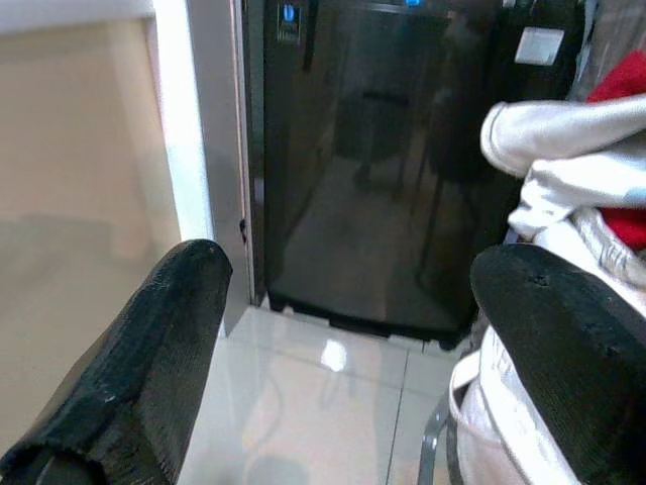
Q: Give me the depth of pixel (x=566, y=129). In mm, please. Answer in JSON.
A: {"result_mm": 300}
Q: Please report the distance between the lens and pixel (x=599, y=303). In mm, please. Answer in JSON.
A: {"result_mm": 67}
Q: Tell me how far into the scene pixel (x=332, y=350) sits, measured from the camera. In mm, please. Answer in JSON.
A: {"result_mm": 1002}
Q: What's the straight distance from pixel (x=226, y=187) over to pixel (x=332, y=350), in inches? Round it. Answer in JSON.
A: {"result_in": 18}
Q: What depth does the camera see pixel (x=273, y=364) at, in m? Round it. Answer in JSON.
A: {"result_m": 0.97}
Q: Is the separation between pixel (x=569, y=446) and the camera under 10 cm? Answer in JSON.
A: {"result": true}
